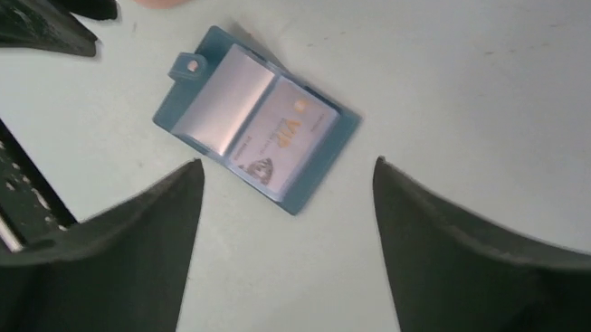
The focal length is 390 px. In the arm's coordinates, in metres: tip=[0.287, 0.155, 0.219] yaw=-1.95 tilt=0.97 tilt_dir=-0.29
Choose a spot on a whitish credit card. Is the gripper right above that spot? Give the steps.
Whitish credit card: at (294, 119)
Going straight down, the gripper lands at: (317, 159)
Offset right in the picture ≈ -0.020 m
Offset up in the picture ≈ 0.034 m
Picture right, in the arm's axes = (cos(yaw), sin(yaw)) = (cos(-1.95), sin(-1.95)) = (-0.370, -0.929)
Picture up, in the arm's axes = (-sin(yaw), cos(yaw)) = (0.929, -0.370)
Move = offset right * picture right + offset up * picture up = -0.020 * (-0.370, -0.929) + 0.034 * (0.929, -0.370) = (0.039, 0.006) m
New position = tip + move = (0.287, 0.155) + (0.039, 0.006) = (0.326, 0.161) m
Distance to move = sqrt(0.039^2 + 0.006^2) = 0.039 m
Lined up (within 0.02 m)? 0.039 >= 0.02, so no
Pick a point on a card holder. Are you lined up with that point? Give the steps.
Card holder: at (241, 110)
Going straight down, the gripper lands at: (317, 159)
Offset right in the picture ≈ -0.068 m
Offset up in the picture ≈ 0.043 m
Picture right, in the arm's axes = (cos(yaw), sin(yaw)) = (cos(-1.95), sin(-1.95)) = (-0.370, -0.929)
Picture up, in the arm's axes = (-sin(yaw), cos(yaw)) = (0.929, -0.370)
Move = offset right * picture right + offset up * picture up = -0.068 * (-0.370, -0.929) + 0.043 * (0.929, -0.370) = (0.065, 0.047) m
New position = tip + move = (0.287, 0.155) + (0.065, 0.047) = (0.352, 0.202) m
Distance to move = sqrt(0.065^2 + 0.047^2) = 0.080 m
Lined up (within 0.02 m)? 0.080 >= 0.02, so no
